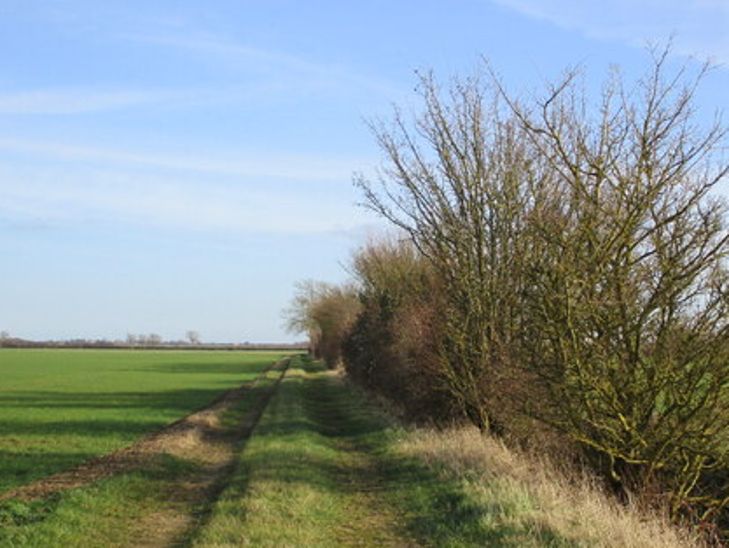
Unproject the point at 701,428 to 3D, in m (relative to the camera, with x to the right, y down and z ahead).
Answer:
(5.03, 2.29, 11.38)

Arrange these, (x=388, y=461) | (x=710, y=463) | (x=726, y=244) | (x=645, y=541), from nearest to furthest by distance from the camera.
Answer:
(x=645, y=541)
(x=726, y=244)
(x=710, y=463)
(x=388, y=461)

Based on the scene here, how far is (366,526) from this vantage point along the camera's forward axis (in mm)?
11000

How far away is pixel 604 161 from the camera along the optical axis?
1186 centimetres

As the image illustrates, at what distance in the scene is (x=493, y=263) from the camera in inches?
815

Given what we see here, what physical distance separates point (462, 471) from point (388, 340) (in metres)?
16.0

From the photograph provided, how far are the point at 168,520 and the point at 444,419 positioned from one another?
38.1 ft

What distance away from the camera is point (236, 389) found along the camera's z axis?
53.2 meters

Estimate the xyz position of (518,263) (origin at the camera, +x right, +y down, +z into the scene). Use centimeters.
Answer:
(341, -24, 1742)

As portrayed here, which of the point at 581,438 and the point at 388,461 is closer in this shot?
the point at 581,438

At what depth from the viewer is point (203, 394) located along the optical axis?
1915 inches

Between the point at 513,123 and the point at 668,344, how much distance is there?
9.74 metres

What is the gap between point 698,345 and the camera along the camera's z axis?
11233 mm

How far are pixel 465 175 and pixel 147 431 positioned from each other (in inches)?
559

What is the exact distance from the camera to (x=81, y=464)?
18814 mm

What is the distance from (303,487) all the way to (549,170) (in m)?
9.15

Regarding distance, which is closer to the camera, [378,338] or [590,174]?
[590,174]

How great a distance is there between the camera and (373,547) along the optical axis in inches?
383

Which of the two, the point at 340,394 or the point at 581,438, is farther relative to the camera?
the point at 340,394

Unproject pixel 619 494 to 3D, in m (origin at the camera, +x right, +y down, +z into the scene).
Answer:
(4.22, 3.64, 12.68)

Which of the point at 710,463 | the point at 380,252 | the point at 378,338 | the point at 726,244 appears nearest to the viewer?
the point at 726,244

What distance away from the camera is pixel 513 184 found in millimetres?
19747

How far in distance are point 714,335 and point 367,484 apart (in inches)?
270
